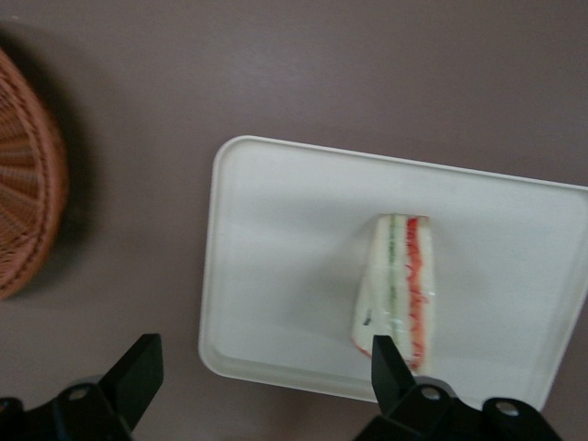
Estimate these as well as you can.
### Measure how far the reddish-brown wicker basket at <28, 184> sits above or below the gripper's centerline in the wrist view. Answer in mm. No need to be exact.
The gripper's vertical error to the reddish-brown wicker basket at <28, 184>, expressed in its own frame, is 61 mm up.

